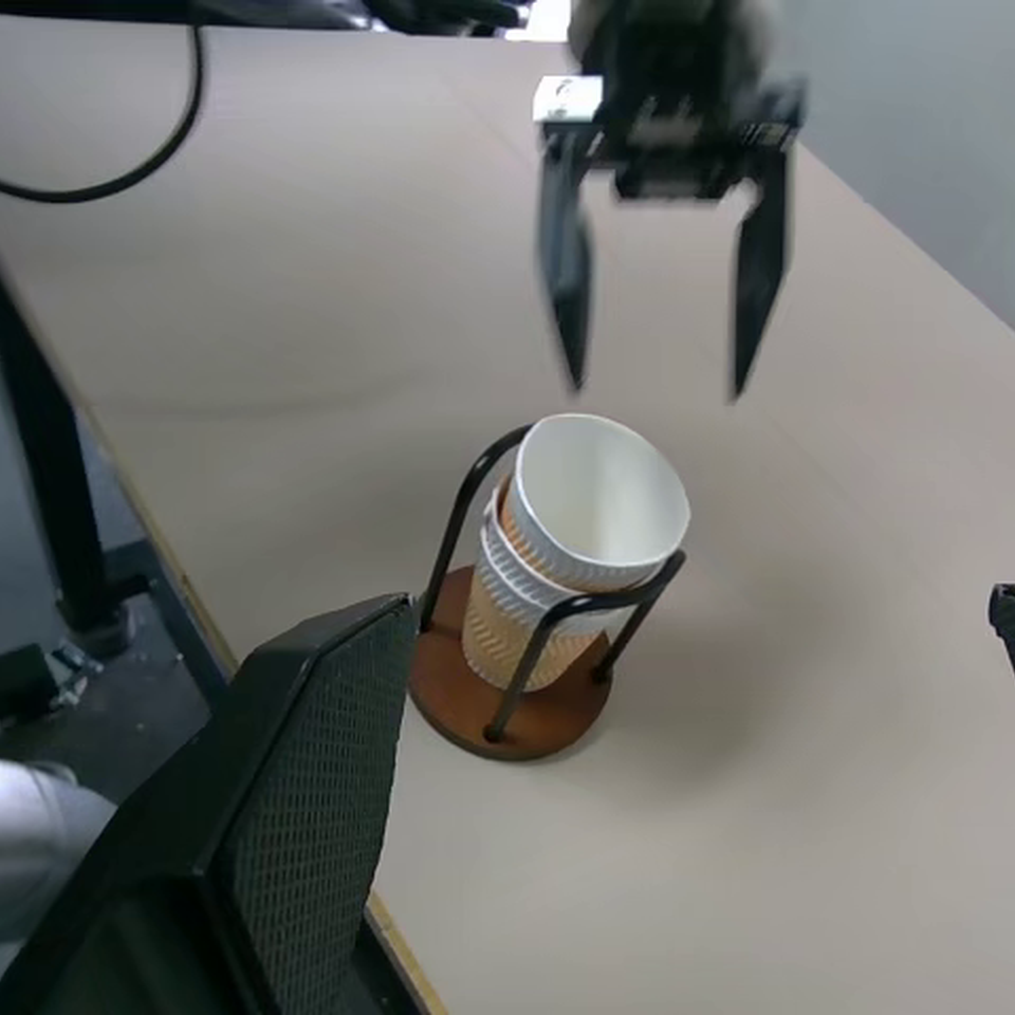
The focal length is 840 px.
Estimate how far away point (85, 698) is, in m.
1.033
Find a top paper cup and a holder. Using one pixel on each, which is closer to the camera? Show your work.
Top paper cup: at (599, 506), depth ≈ 32.4 cm
Holder: at (510, 724), depth ≈ 37.0 cm
Comparison: 32.4 < 37.0
Closer: top paper cup
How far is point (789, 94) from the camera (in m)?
0.264
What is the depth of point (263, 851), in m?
0.063
